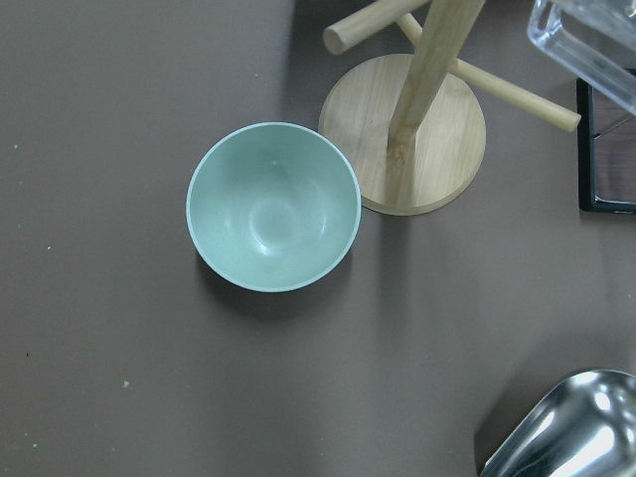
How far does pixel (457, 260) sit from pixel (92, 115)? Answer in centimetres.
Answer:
Roughly 35.5 centimetres.
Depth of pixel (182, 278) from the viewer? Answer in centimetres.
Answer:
Roughly 39.8 centimetres.
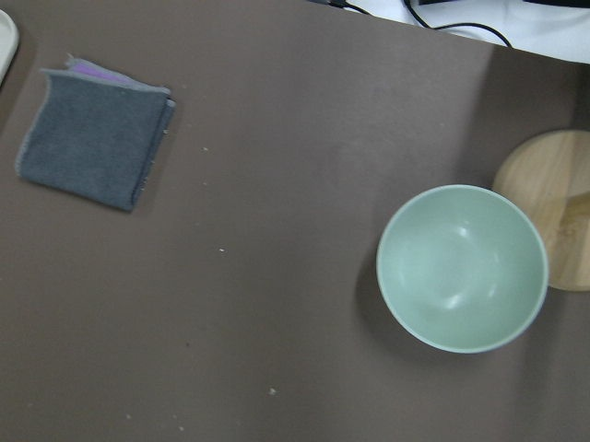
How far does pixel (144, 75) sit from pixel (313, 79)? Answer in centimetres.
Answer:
Roughly 17.2 centimetres.
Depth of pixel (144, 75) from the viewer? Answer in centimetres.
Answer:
Roughly 43.3 centimetres.
